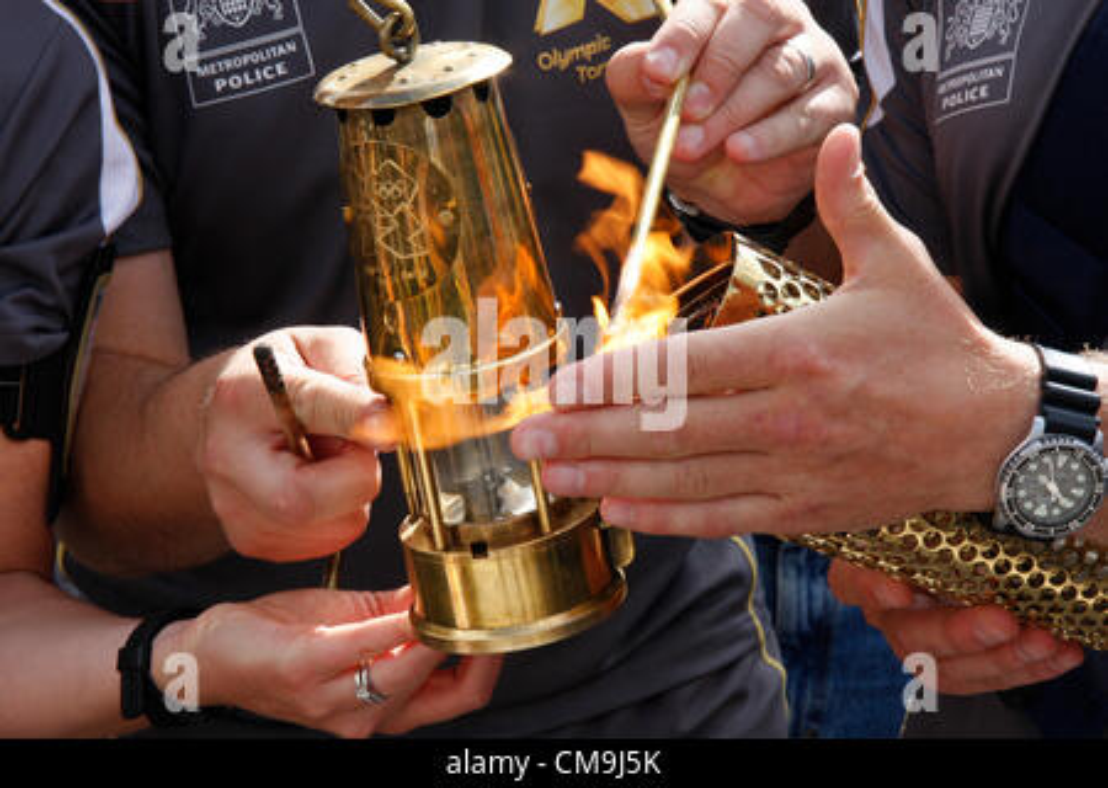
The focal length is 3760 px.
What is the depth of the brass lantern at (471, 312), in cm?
133.9
